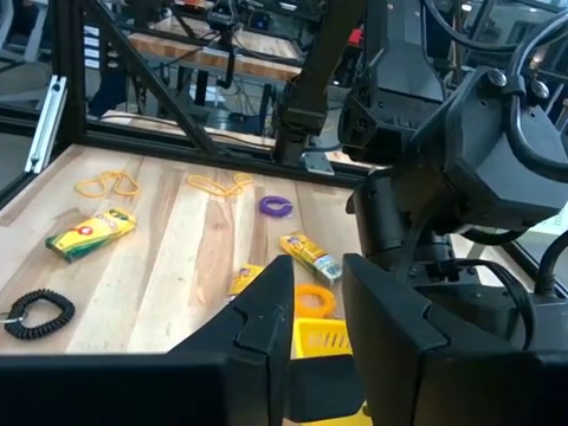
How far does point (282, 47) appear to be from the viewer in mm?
1819

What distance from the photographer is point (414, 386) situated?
0.209 ft

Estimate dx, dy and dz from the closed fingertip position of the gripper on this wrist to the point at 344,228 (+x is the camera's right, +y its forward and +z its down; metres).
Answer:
(0.080, 0.475, 0.006)

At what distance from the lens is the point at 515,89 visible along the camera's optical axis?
0.179 metres

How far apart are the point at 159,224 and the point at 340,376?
365 mm

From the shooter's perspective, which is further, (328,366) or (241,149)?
(241,149)

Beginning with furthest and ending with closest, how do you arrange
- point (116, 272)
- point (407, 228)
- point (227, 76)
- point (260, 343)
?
point (227, 76) > point (116, 272) > point (407, 228) > point (260, 343)

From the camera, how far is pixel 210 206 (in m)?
0.556

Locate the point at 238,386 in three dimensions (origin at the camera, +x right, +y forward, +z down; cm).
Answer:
(-0.4, 3.7, 1.7)

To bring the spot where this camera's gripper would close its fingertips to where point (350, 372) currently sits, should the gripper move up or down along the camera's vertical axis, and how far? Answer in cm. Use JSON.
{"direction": "down", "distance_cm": 6.0}

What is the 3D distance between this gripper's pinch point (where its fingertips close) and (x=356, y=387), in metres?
0.105

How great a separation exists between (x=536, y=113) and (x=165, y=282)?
35.7 cm

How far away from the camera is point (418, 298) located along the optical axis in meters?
0.078

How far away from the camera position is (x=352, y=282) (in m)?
0.098

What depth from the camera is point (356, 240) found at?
56.1 cm

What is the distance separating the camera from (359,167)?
76.2 centimetres

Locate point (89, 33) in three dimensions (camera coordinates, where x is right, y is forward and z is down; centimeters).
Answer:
(-29.6, 58.4, -27.3)

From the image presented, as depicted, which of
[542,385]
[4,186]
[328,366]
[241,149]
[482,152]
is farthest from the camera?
[241,149]

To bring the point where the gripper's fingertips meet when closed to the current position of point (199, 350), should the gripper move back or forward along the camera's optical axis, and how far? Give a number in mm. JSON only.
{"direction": "back", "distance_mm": 51}

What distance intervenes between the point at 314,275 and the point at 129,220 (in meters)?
0.231

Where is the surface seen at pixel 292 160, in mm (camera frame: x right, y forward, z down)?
(16, 687, -94)

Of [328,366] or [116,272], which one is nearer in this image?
[328,366]

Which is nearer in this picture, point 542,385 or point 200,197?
point 542,385

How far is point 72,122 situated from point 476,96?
2.009 ft

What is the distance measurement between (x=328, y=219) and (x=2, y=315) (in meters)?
0.417

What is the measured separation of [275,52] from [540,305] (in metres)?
1.717

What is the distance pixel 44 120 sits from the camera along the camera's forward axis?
55.2 cm
